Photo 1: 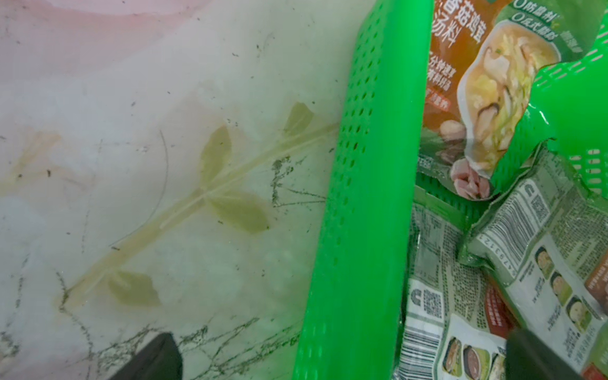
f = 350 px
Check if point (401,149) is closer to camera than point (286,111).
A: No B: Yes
B
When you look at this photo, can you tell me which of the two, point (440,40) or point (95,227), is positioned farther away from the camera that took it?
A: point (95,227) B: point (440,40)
B
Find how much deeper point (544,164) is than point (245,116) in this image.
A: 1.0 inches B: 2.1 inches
B
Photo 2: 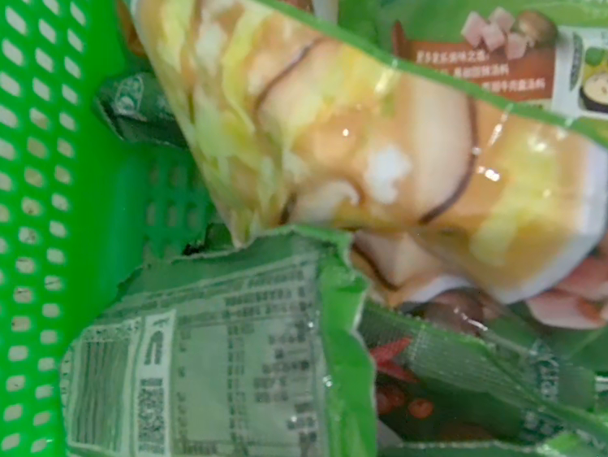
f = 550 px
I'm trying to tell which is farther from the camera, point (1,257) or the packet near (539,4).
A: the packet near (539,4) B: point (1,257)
A
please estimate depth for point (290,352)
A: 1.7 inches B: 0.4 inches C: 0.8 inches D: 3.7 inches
D
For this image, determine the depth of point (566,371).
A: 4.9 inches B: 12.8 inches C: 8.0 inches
A
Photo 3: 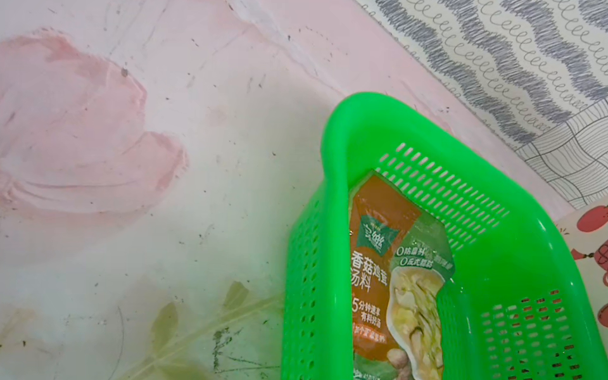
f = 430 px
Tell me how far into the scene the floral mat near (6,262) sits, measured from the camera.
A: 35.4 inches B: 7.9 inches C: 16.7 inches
B
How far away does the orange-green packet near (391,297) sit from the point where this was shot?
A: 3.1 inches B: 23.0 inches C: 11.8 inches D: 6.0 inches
C
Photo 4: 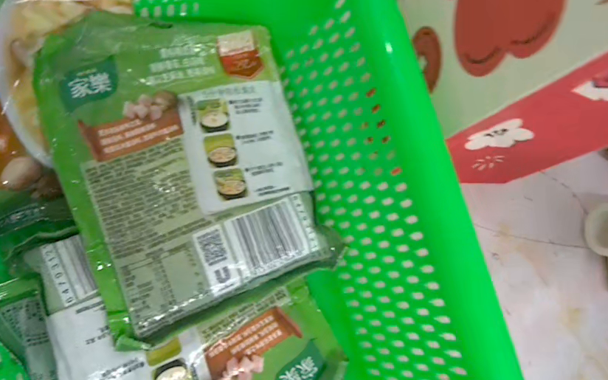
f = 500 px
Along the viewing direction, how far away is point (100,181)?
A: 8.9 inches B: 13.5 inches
A
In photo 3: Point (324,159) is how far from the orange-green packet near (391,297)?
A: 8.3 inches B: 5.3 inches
B
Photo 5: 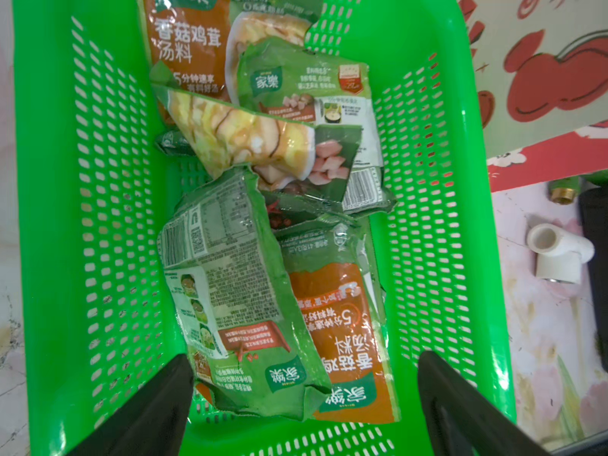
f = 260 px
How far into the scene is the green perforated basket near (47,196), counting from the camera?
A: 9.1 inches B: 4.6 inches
B
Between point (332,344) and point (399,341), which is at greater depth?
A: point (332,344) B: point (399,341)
B
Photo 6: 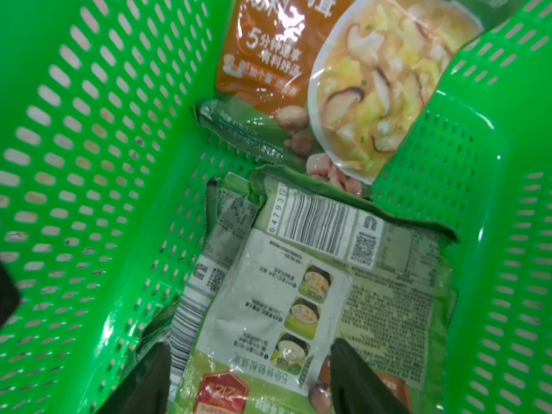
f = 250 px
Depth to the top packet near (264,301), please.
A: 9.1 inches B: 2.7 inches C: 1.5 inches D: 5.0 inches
D
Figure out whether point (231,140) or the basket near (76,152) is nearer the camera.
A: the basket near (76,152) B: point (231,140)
A
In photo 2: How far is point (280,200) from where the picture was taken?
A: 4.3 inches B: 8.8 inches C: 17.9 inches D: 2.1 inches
A
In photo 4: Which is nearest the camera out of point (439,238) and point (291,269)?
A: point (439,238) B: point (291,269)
A
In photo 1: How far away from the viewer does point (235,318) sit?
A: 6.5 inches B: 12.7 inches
A
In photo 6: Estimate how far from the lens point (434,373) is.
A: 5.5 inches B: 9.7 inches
A
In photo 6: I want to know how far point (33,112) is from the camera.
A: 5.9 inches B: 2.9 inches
B
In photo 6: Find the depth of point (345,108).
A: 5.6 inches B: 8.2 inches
A
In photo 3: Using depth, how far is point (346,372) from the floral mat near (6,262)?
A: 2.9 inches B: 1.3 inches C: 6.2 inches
C
